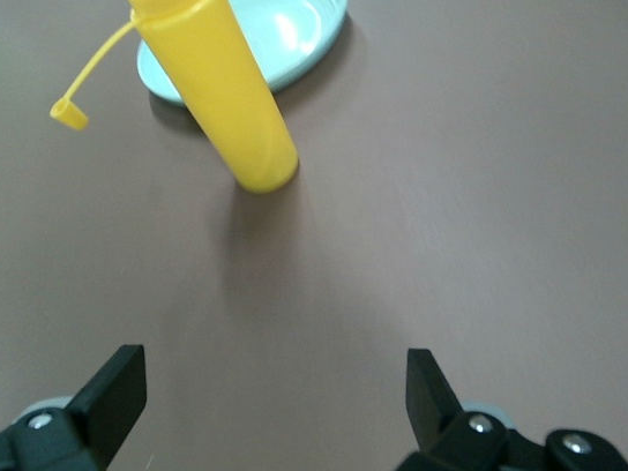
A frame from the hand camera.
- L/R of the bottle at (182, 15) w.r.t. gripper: left
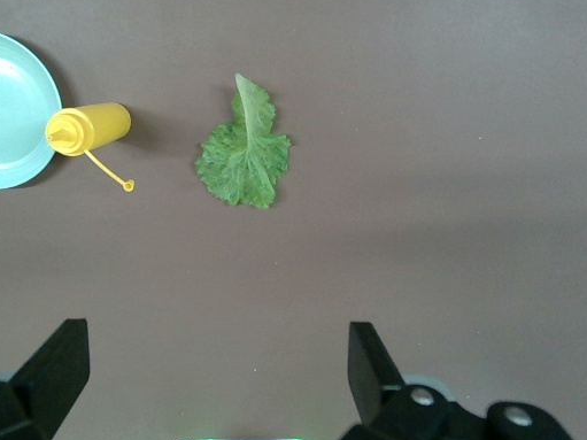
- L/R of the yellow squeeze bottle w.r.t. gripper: left
